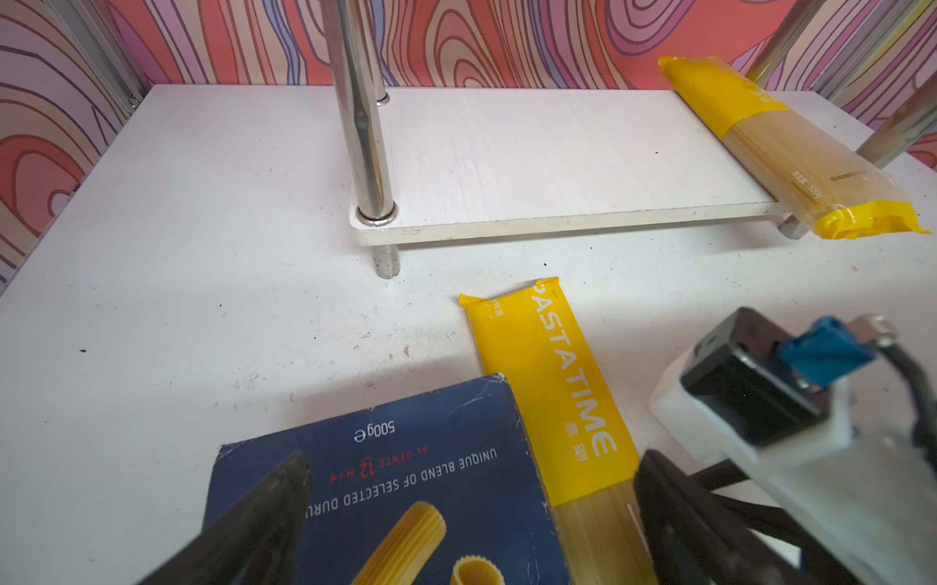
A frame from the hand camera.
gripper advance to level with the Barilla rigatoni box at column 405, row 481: 3.4 centimeters
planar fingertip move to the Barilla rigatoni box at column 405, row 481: Left by 2.9 centimeters, down by 5.2 centimeters
